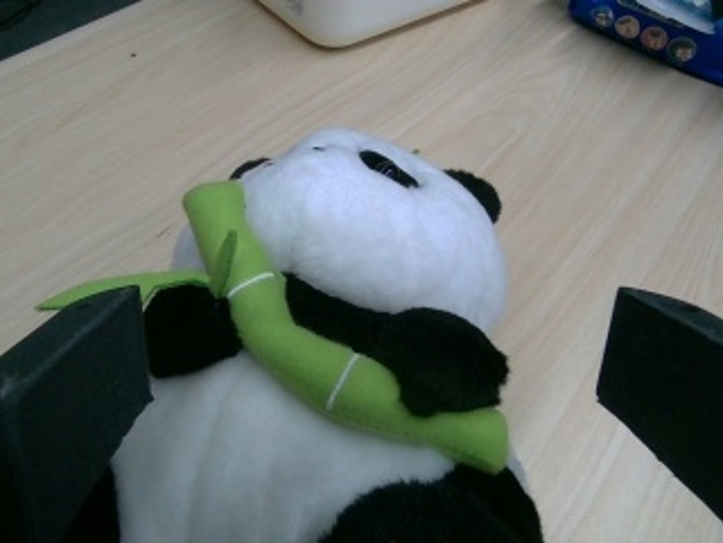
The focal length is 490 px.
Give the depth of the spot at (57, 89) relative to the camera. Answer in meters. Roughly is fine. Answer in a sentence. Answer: In camera coordinates, the spot at (57, 89) has a depth of 0.38 meters.
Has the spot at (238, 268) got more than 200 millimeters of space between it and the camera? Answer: No
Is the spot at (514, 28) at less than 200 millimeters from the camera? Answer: No
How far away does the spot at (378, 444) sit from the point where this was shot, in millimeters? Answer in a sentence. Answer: Relative to the camera, the spot at (378, 444) sits at a depth of 122 millimeters.
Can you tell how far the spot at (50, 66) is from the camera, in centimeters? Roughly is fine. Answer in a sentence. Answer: Along the camera's viewing axis, the spot at (50, 66) is 39 centimeters out.
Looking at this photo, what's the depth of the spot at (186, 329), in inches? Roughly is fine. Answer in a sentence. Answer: Looking through the camera, the spot at (186, 329) is about 5 inches away.
